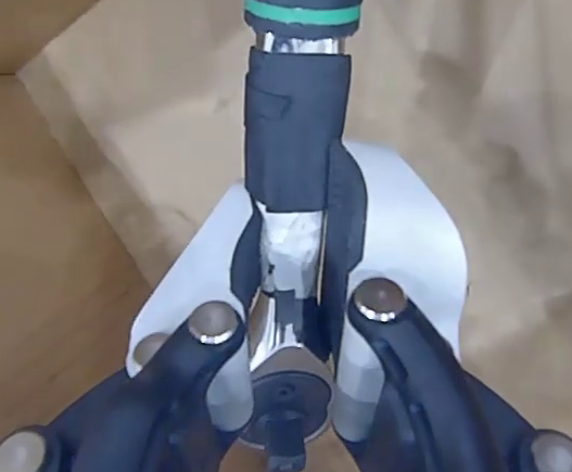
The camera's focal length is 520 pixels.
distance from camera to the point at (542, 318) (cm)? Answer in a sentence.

The z-distance from the camera to the point at (542, 318) is 20.0 cm.

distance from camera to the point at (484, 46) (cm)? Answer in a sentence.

The z-distance from the camera to the point at (484, 46) is 17.2 cm.

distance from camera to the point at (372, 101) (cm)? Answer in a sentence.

The z-distance from the camera to the point at (372, 101) is 18.9 cm.

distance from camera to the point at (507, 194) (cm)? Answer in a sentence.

The z-distance from the camera to the point at (507, 194) is 18.7 cm.

